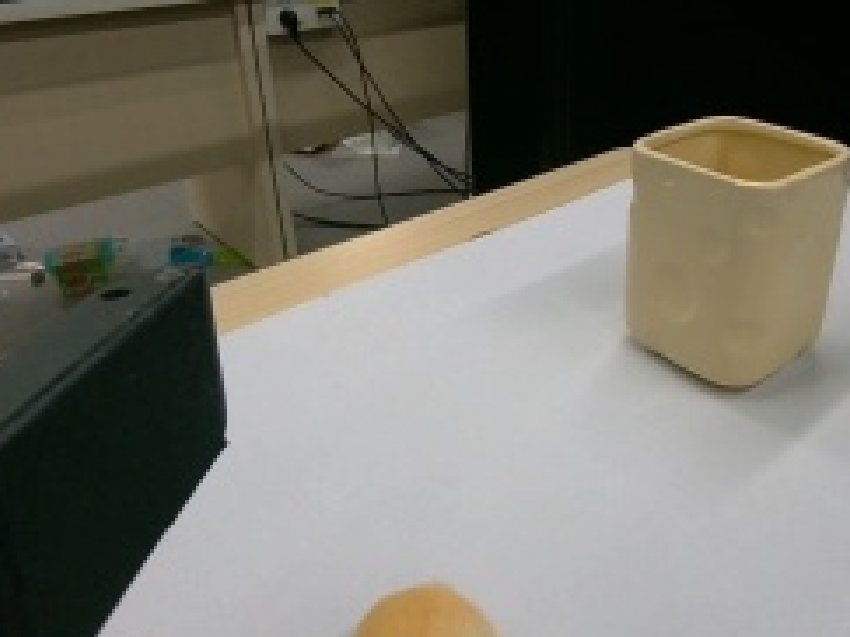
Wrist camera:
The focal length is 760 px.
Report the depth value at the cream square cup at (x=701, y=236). 340 millimetres
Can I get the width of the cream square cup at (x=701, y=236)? 94 millimetres
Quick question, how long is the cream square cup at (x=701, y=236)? 135 millimetres
